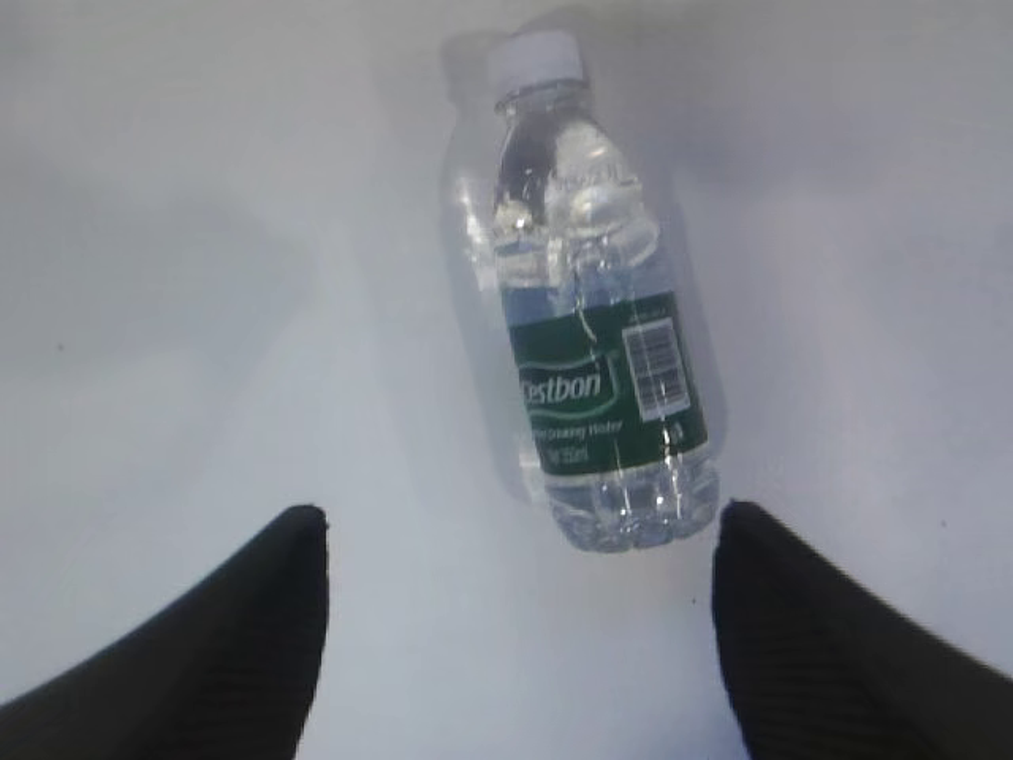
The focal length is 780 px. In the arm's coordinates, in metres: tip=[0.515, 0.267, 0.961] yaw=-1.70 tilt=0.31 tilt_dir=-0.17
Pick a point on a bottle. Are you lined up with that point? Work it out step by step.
Bottle: pixel (586, 273)
Going straight down, the gripper lands at: (507, 405)
Gap right in the image ≈ 0.026 m
Gap up in the image ≈ 0.052 m
Image right, in the arm's axes = (cos(yaw), sin(yaw)) = (cos(-1.70), sin(-1.70)) = (-0.129, -0.992)
Image up, in the arm's axes = (-sin(yaw), cos(yaw)) = (0.992, -0.129)
Move = gap right × image right + gap up × image up = 0.026 × (-0.129, -0.992) + 0.052 × (0.992, -0.129) = (0.048, -0.033) m
Goal = tip + move = (0.515, 0.267) + (0.048, -0.033) = (0.563, 0.234) m
Length of the move = √(0.048² + (-0.033)²) = 0.058 m
Lined up (within 0.02 m)? 0.058 ≥ 0.02, so no
